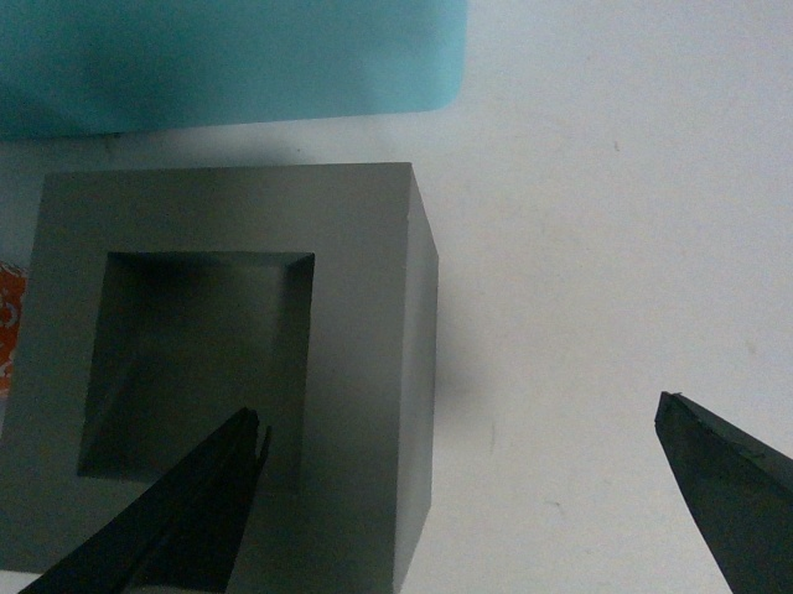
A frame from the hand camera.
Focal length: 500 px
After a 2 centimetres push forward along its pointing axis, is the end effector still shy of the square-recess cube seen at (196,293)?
yes
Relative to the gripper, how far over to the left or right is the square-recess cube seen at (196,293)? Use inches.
Maybe 2.3 inches to the left.
